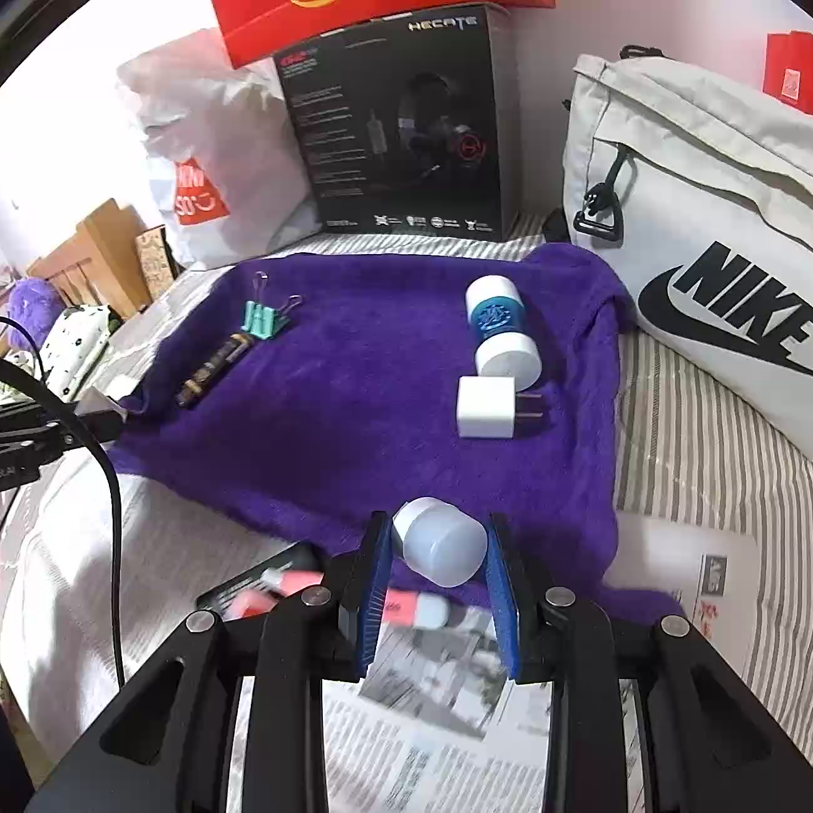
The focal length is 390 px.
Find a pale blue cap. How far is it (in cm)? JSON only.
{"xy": [442, 541], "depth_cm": 10.2}
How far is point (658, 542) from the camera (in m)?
0.16
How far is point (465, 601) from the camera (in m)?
0.15
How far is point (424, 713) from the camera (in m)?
0.14
